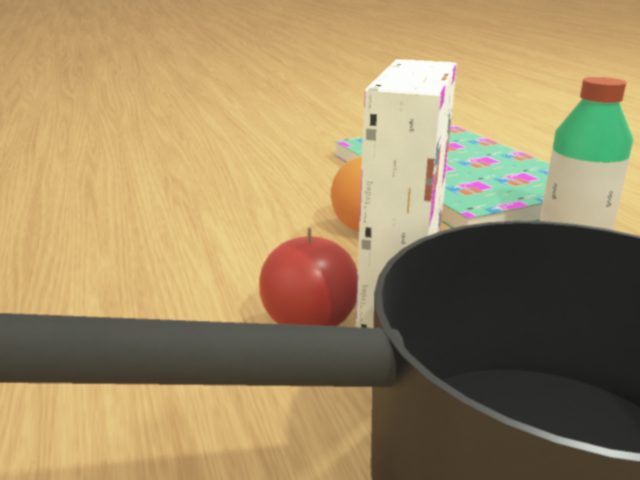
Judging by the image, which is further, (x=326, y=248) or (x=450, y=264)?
(x=326, y=248)

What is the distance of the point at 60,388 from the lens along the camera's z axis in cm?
35.1

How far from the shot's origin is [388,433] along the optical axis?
0.247 meters

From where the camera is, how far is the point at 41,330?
0.646 ft

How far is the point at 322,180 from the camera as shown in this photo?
0.657 meters

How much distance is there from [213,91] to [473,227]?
0.793 metres

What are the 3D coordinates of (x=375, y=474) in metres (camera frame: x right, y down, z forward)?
(0.024, 0.103, 0.276)

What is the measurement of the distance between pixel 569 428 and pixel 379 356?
0.490ft

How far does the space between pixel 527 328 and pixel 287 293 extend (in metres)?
0.137

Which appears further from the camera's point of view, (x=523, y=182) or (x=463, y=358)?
(x=523, y=182)

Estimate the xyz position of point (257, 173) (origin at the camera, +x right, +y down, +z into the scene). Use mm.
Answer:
(-67, -71, 675)

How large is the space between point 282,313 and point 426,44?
1284 mm

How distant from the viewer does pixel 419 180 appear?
12.34 inches

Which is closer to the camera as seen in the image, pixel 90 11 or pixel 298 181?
pixel 298 181

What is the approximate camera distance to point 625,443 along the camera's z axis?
31.0cm

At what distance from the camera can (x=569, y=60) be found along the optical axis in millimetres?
1331

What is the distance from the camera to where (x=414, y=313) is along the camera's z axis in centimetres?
31.8
